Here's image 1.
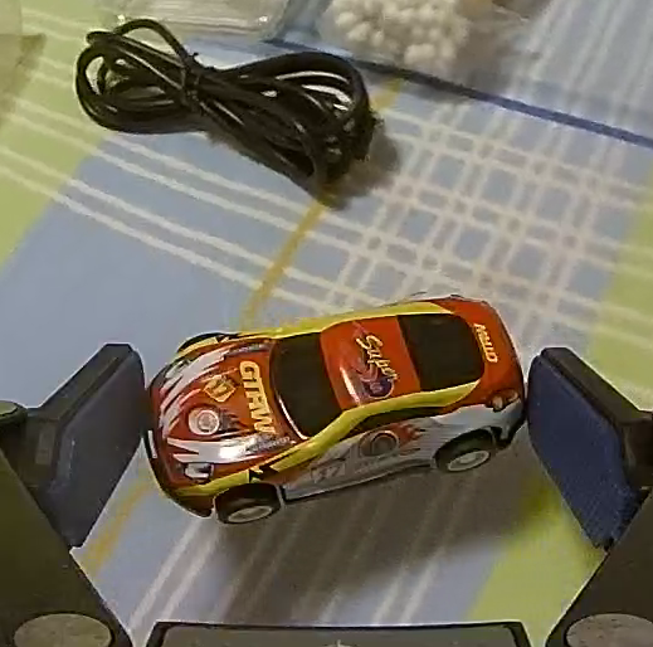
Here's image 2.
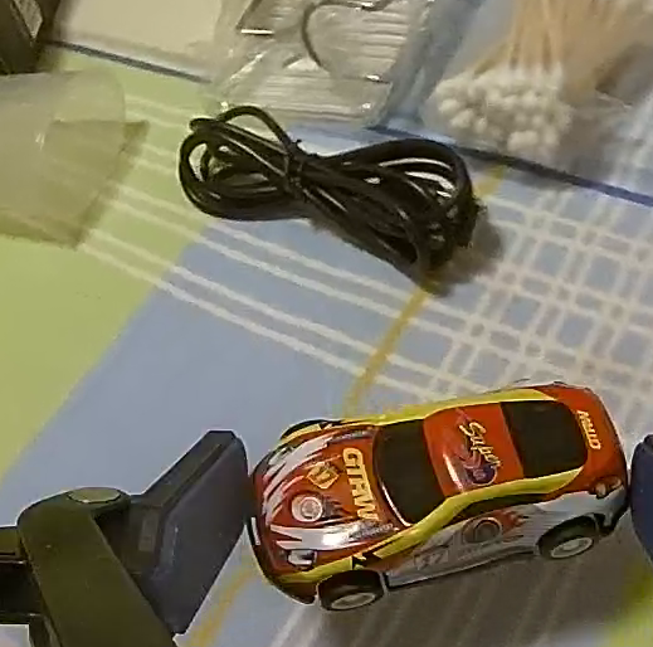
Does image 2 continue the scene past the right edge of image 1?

no

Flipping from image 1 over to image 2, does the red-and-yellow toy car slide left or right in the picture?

right

